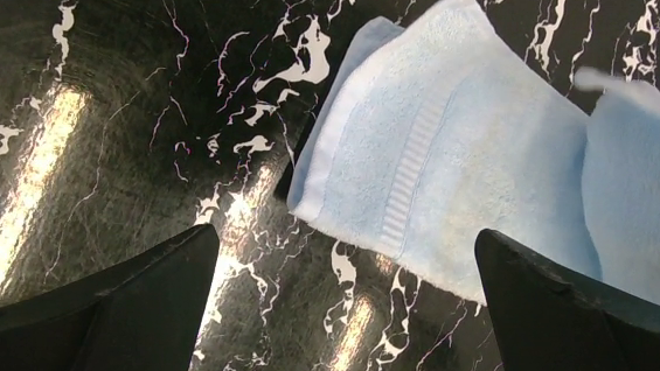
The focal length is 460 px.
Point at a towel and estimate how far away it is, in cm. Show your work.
Location: (439, 142)
Edges: (420, 276), (522, 61)
Size in pixels = √((522 - 420)² + (276 - 61)²) = 238 px
True size ≈ 17.6 cm
Distance = focal length · true size / size in pixels = 460 · 17.6 / 238 = 34.0 cm
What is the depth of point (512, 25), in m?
0.332
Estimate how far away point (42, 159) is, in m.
0.231
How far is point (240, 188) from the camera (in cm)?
27.3
